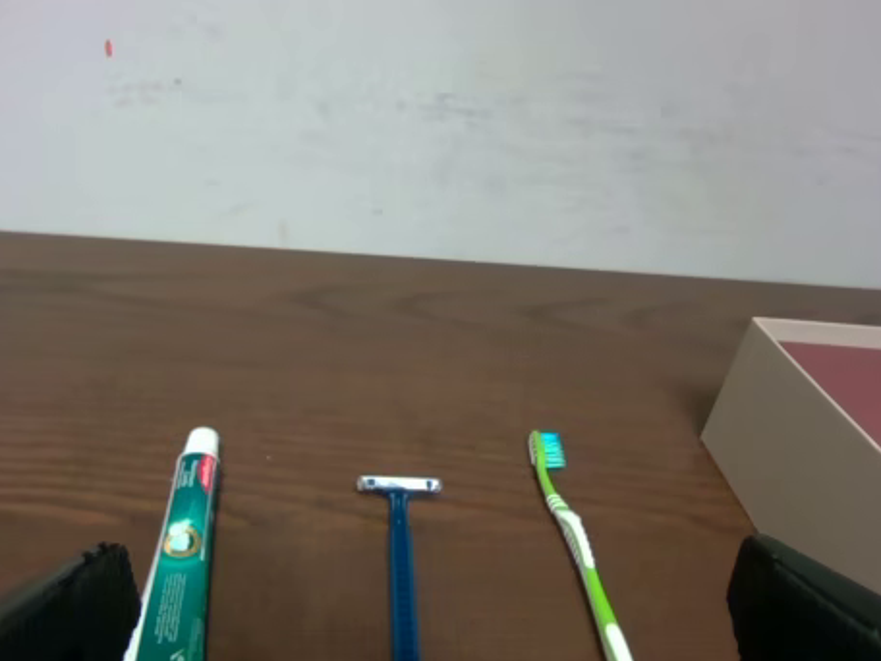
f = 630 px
Lateral offset direction of the green toothbrush located at (549,460) relative to the TCP: left or right?
Right!
Is the gripper going to be short of the green toothbrush located at (549,460) even after moving 100 millimeters in the direction it points? (yes/no)
yes
